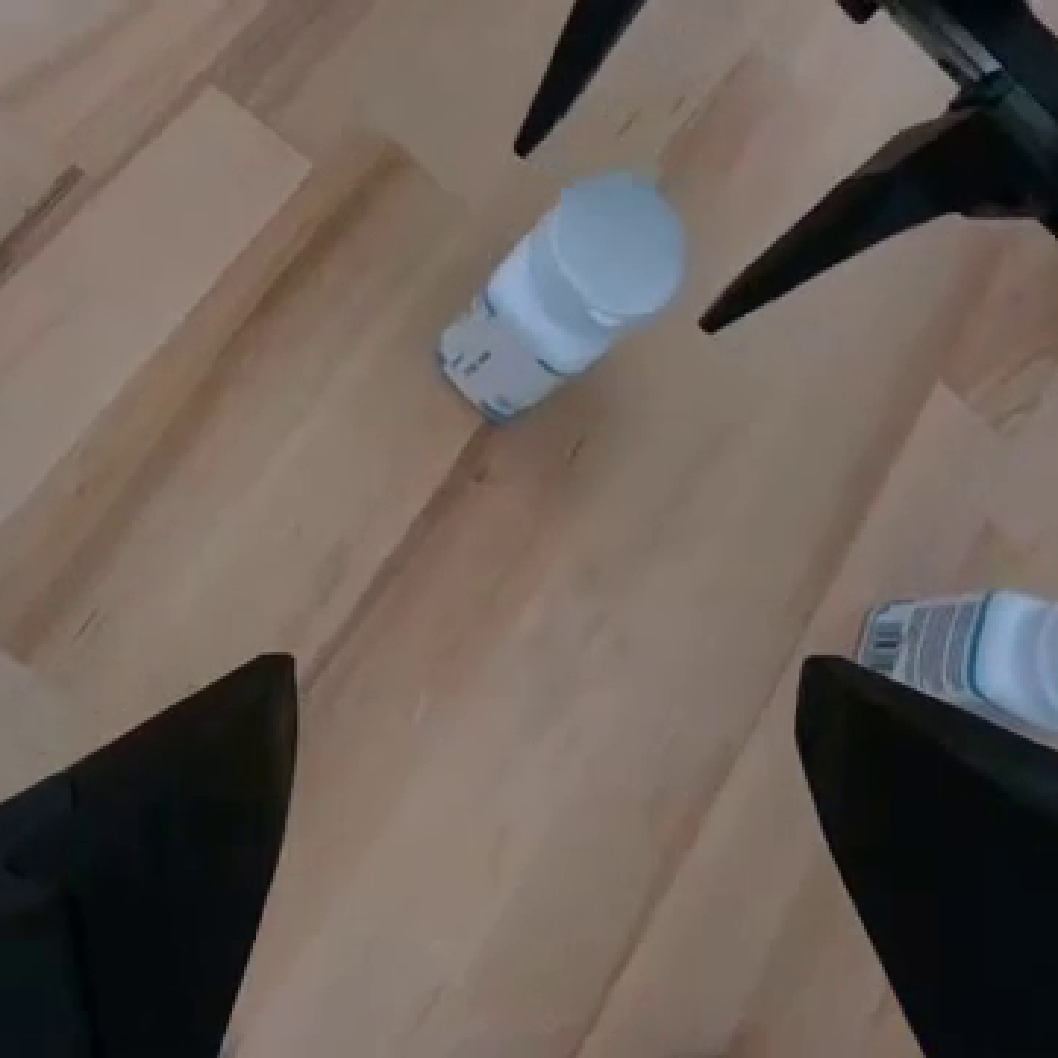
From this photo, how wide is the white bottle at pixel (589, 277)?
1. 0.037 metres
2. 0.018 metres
1
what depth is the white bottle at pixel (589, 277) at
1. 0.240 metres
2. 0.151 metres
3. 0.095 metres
1
